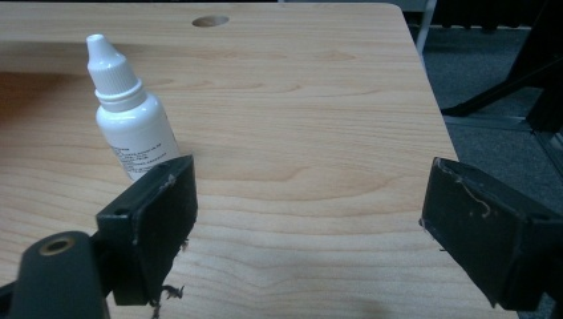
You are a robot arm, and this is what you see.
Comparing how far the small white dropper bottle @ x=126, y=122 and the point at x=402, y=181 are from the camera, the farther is the point at x=402, y=181.
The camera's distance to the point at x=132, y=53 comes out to 12 in.
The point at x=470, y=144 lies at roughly 39 in from the camera.
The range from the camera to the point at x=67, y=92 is 10 in.
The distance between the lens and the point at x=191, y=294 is 5 in.
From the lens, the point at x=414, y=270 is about 5 in away.
